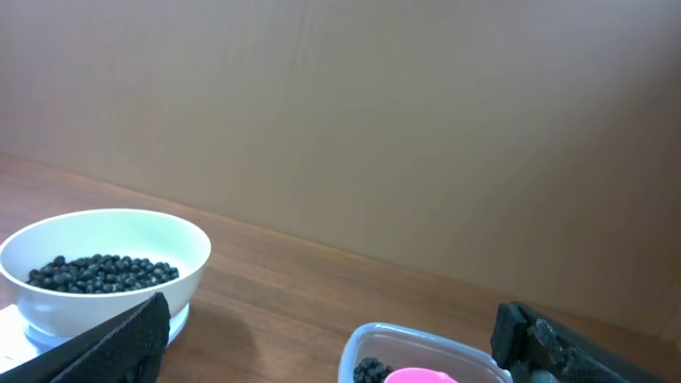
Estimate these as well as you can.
To line the gripper up with the bowl at (405,347), it should move 68 millimetres right and 212 millimetres down.
Depth-wise, along the approach, the bowl at (405,347) lies in front of the fingers by 175 millimetres.
